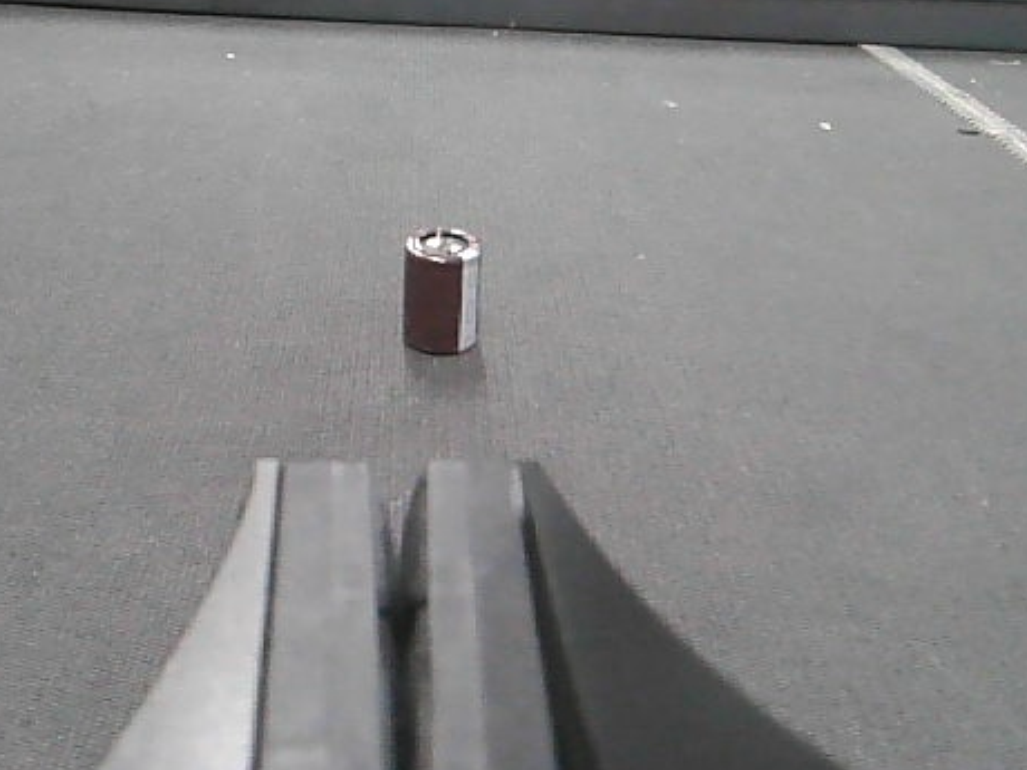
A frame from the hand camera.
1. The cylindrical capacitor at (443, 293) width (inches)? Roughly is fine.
Probably around 1 inch.
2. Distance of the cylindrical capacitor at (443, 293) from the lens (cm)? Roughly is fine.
Roughly 42 centimetres.
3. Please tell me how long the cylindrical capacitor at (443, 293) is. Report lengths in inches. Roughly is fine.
It measures roughly 2 inches.
